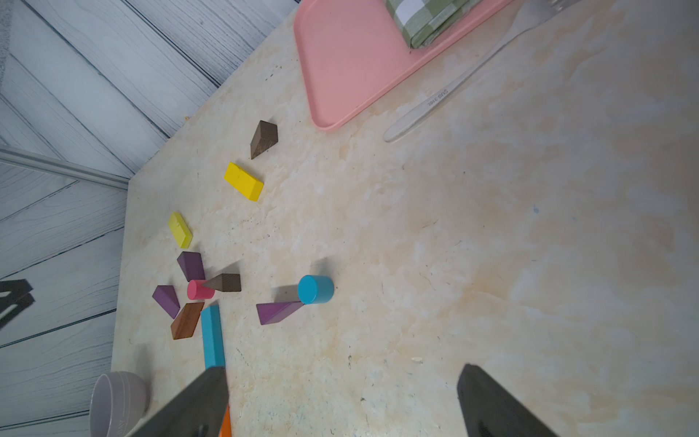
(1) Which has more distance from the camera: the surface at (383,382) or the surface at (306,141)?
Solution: the surface at (306,141)
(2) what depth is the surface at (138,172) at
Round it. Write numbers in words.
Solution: twenty-eight inches
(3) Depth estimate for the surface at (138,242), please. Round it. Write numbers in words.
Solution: twenty-five inches
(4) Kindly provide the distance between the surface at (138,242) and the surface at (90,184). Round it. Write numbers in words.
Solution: ten inches
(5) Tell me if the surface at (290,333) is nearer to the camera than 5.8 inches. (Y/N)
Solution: N
